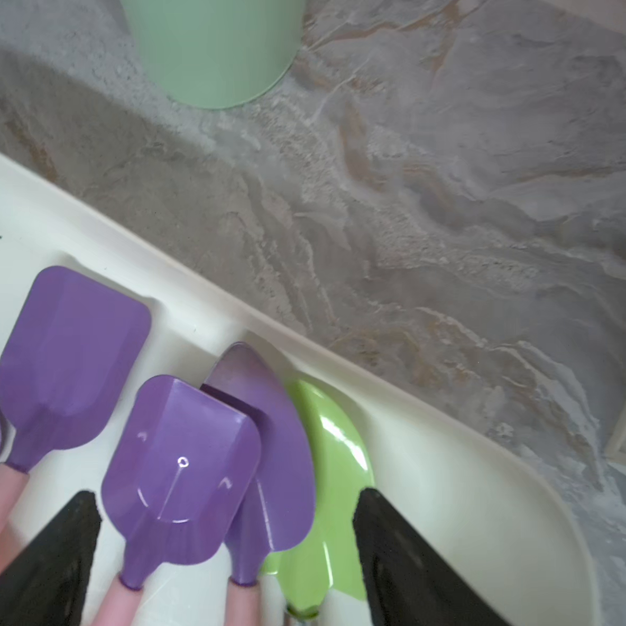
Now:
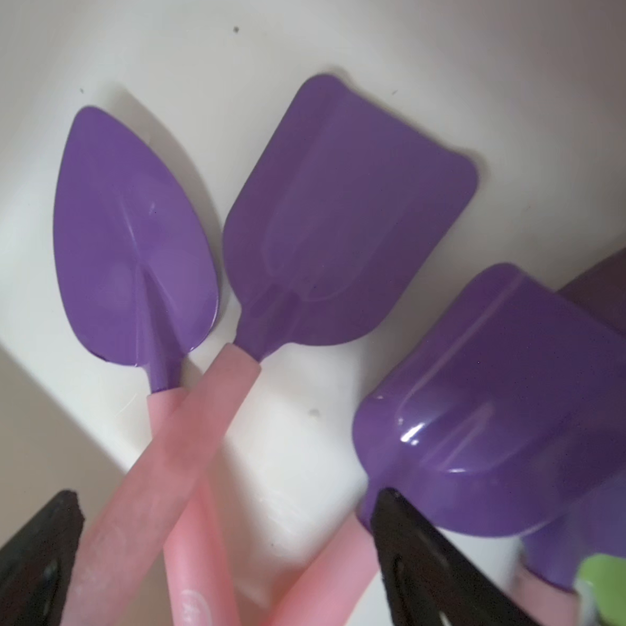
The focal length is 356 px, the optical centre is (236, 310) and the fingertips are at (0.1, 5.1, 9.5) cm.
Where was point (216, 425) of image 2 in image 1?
out of view
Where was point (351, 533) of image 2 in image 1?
[114, 589]
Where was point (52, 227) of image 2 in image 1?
out of view
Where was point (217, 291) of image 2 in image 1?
[0, 423]
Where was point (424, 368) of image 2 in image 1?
[134, 449]
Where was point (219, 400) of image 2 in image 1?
out of view
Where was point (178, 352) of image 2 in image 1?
out of view
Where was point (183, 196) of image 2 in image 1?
out of view
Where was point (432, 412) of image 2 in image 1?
[155, 480]
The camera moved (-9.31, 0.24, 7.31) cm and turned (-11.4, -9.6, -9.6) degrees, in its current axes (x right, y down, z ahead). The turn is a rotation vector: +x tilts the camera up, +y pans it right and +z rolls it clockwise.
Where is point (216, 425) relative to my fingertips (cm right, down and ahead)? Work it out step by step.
Same point in image 1: out of view, so can't triangulate
Depth by eye ≈ 13.3 cm
Right of the camera ≈ -0.8 cm
Down from the camera ≈ 4.0 cm
Offset = (right, down, depth) - fingertips = (-0.8, 4.0, 13.3) - (0.1, 5.1, 9.5) = (-0.9, -1.1, 3.8) cm
Between the fingers? no
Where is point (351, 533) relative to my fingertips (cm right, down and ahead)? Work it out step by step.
Same point in image 1: (114, 589)
Lens distortion: small
Corrected for the turn = (114, 589) rotated by (11.4, 9.6, 9.6) degrees = (155, 465)
Parallax in x = 155 - 351 = -196 px
Pixels from centre = 155 - 236 = -81 px
Depth = (focal length * move right - pixels from centre * move ahead) / parallax = (356 * (-9.31) - (-81) * 7.31) / (-196) = (-3314.36 - (-592.11)) / (-196) = -2722.25 / (-196) = 13.9 cm
Right of the camera ≈ 4.5 cm
Down from the camera ≈ 8.1 cm
Offset = (right, down, depth) - fingertips = (4.5, 8.1, 13.9) - (0.1, 5.1, 9.5) = (4.4, 3.0, 4.4) cm
Between the fingers? no
